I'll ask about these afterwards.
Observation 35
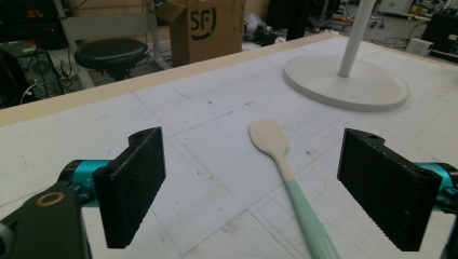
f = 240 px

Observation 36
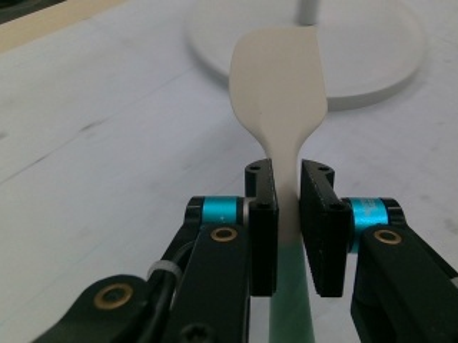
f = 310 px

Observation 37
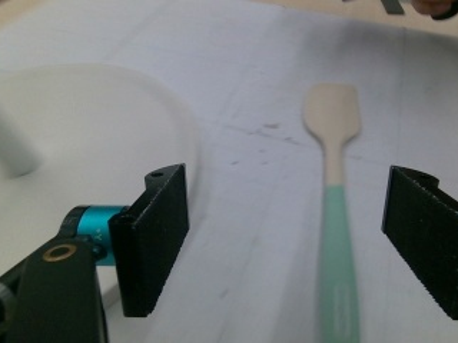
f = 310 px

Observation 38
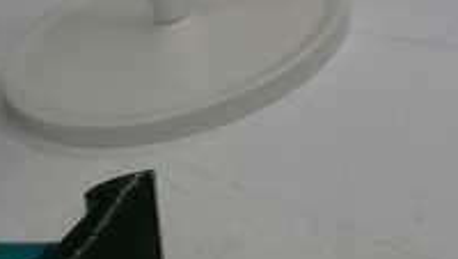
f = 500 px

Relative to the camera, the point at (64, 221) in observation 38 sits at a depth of 0.21 m.
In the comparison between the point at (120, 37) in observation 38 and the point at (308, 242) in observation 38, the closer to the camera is the point at (308, 242) in observation 38.
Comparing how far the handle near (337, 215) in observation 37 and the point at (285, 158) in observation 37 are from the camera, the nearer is the handle near (337, 215) in observation 37.
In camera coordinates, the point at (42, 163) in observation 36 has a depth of 0.20 m.
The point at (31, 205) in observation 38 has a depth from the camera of 0.22 m.
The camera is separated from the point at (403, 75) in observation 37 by 0.27 m.
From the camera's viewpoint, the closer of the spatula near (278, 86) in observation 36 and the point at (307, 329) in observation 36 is the point at (307, 329) in observation 36.
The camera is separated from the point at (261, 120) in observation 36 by 0.11 m.
